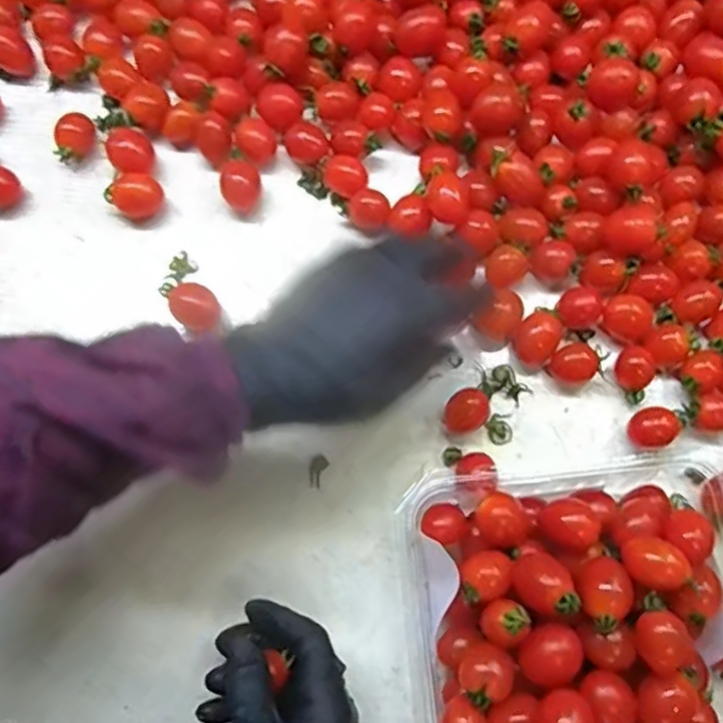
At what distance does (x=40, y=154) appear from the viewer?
0.499 metres

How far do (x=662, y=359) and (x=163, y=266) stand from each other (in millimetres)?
325

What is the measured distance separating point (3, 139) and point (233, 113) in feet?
0.580

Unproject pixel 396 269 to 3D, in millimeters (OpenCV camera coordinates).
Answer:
(17, -42, 318)

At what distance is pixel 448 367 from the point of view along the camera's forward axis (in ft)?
1.369

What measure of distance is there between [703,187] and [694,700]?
30.5cm

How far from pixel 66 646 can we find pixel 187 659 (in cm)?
7.4

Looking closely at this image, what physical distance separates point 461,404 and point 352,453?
7.3 cm

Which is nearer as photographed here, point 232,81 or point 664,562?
point 664,562

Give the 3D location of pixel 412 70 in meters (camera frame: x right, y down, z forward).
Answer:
(0.035, -0.195, 0.465)

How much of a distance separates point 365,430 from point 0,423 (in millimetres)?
203

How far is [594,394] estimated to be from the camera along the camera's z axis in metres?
0.402

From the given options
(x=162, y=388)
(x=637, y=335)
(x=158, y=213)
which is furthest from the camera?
(x=158, y=213)

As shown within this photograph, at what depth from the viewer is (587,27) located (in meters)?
0.464

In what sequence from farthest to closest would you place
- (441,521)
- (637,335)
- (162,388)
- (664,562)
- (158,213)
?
1. (158,213)
2. (637,335)
3. (441,521)
4. (664,562)
5. (162,388)

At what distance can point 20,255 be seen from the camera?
47.2cm

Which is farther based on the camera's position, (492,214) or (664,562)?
(492,214)

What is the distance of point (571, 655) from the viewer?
0.316 m

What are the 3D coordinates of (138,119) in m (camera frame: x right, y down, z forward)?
(-0.151, -0.163, 0.473)

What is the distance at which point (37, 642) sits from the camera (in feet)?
1.277

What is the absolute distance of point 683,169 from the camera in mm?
427

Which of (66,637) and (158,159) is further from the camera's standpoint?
(158,159)

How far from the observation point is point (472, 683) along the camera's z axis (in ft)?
1.048
